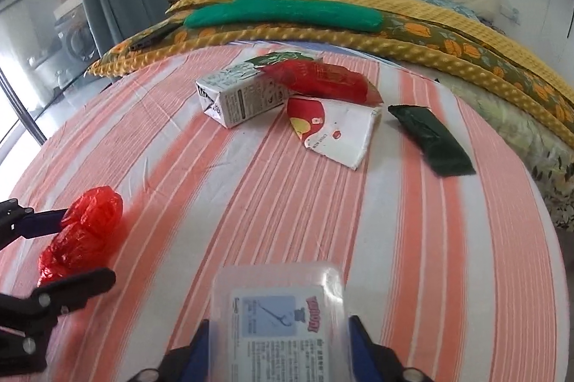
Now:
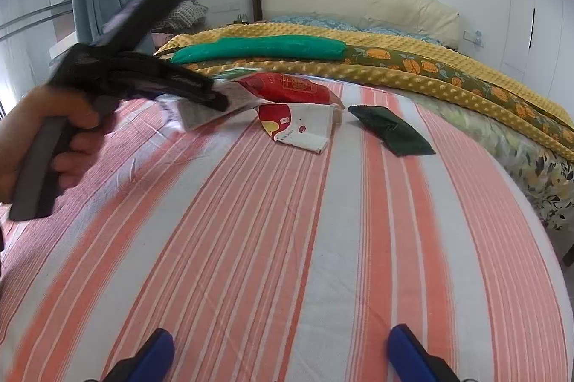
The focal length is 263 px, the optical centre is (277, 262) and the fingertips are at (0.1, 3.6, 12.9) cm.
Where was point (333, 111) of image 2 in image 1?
[373, 116]
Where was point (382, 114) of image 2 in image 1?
[425, 121]
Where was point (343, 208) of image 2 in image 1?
[377, 249]
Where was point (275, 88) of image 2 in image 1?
[308, 80]
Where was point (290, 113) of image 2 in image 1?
[324, 113]
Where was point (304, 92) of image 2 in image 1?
[340, 84]
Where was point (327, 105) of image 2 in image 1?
[367, 106]
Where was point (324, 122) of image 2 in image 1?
[362, 130]
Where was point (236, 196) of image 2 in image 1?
[265, 223]
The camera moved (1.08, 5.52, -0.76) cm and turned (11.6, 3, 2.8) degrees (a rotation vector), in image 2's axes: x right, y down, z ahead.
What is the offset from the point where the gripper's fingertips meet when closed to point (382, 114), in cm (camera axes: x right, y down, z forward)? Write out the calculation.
Same point in image 1: (425, 121)
Lens distortion: significant, but it mostly cancels in the depth
With the camera's turn undone = (425, 121) rotated by (-11.6, -3, -2.8) degrees = (391, 180)
Disparity in y = 180 - 114 = 66 px
Pixels from centre = 180 - 262 = -82 px
Depth = (focal length · move down - pixels from centre · move ahead) / disparity = (263 · 5.52 - (-82) · (-0.76)) / 66 = (1451.76 - 62.32) / 66 = 1389.44 / 66 = 21.1 cm
Right of the camera ≈ 10.2 cm
Down from the camera ≈ -14.4 cm
Offset = (right, down, depth) - fingertips = (10.2, -14.4, 21.1) - (0.1, 3.6, 12.9) = (10.1, -18.0, 8.2) cm
Is that point where the fingertips would close? no
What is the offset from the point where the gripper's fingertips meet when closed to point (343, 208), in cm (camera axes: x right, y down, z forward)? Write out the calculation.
Same point in image 1: (377, 249)
Lens distortion: small
With the camera's turn undone = (377, 249) rotated by (-11.6, -3, -2.8) degrees = (363, 298)
Disparity in y = 298 - 208 = 90 px
Pixels from centre = 298 - 262 = 36 px
Depth = (focal length · move down - pixels from centre · move ahead) / disparity = (263 · 5.52 - 36 · (-0.76)) / 90 = (1451.76 - (-27.36)) / 90 = 1479.12 / 90 = 16.4 cm
Right of the camera ≈ 4.2 cm
Down from the camera ≈ -3.5 cm
Offset = (right, down, depth) - fingertips = (4.2, -3.5, 16.4) - (0.1, 3.6, 12.9) = (4.1, -7.1, 3.5) cm
Is that point where the fingertips would close? no
